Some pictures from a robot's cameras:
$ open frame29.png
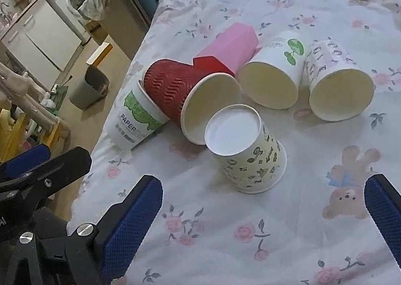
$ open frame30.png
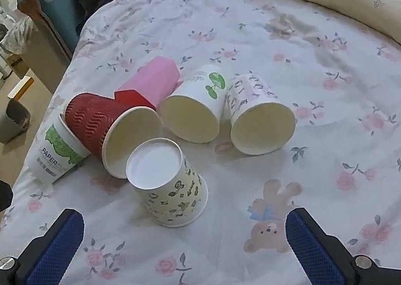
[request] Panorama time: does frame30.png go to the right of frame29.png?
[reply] Yes
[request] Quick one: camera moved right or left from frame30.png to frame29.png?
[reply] Left
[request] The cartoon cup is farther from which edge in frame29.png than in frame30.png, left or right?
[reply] Left
